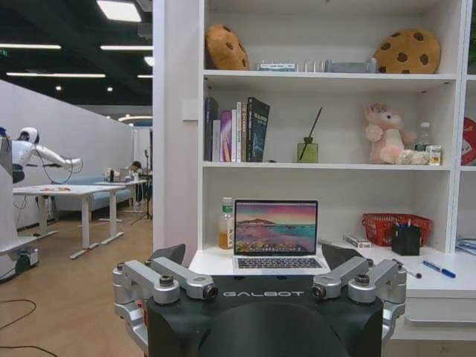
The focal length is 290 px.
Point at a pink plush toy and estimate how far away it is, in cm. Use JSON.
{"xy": [387, 137], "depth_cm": 122.5}
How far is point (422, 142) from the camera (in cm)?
123.6
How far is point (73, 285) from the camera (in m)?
2.565
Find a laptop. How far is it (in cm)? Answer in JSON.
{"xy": [275, 243], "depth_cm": 105.3}
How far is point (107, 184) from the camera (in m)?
4.826
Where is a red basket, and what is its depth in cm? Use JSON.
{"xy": [379, 224], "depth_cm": 121.6}
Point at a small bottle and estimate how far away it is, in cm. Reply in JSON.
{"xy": [225, 228], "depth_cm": 115.3}
